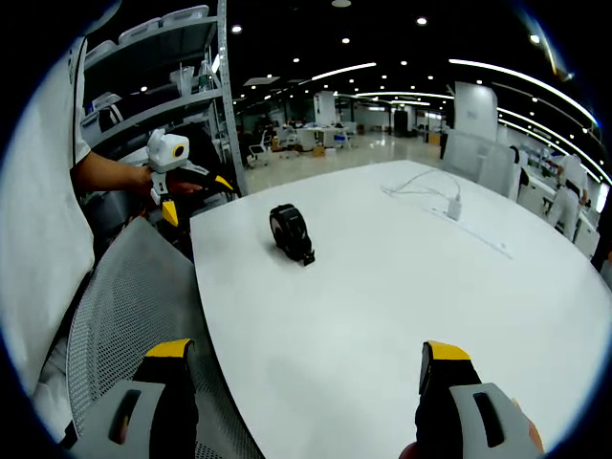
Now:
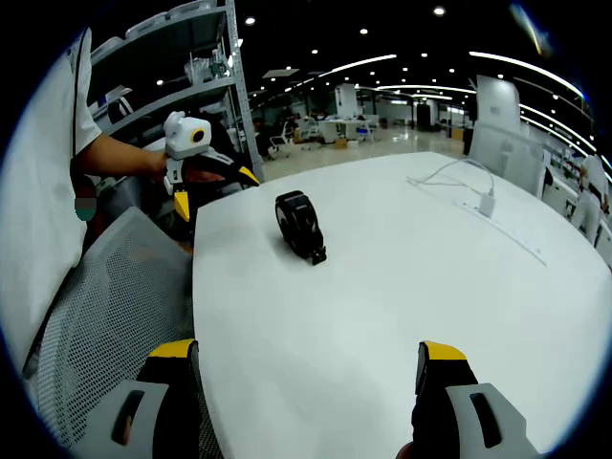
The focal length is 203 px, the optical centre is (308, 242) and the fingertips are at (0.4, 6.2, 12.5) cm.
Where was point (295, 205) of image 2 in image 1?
[289, 216]
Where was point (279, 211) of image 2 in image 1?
[274, 221]
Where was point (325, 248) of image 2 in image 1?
[313, 251]
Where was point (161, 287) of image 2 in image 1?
[172, 291]
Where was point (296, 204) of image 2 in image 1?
[290, 215]
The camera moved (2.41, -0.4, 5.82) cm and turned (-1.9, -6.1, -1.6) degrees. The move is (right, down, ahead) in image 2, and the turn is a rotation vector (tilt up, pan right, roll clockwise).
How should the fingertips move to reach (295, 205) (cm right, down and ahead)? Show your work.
Same point in image 1: (289, 216)
Lens distortion: small
Without the rotation = (289, 216) rotated by (1.9, 6.1, 1.6) degrees = (311, 209)
Shift in x = 311 - 295 = 16 px
Pixels from centre = 311 - 308 = 3 px
Depth = (focal length * move right - pixels from centre * move ahead) / shift = (203 * 2.41 - 3 * 5.82) / 16 = (489.23 - 17.46) / 16 = 471.77 / 16 = 29.5 cm
Right of the camera ≈ -1.9 cm
Down from the camera ≈ -5.6 cm
From the fingertips = (right, down, depth) - fingertips = (-1.9, -5.6, 29.5) - (0.4, 6.2, 12.5) = (-2.3, -11.8, 17.0) cm
Between the fingers? no
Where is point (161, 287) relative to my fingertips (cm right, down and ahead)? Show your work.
Same point in image 1: (172, 291)
Lens distortion: too large to triangulate
Depth ≈ 25.0 cm
Right of the camera ≈ -23.0 cm
Down from the camera ≈ 6.9 cm
From the fingertips = (right, down, depth) - fingertips = (-23.0, 6.9, 25.0) - (0.4, 6.2, 12.5) = (-23.4, 0.7, 12.5) cm
Between the fingers? no
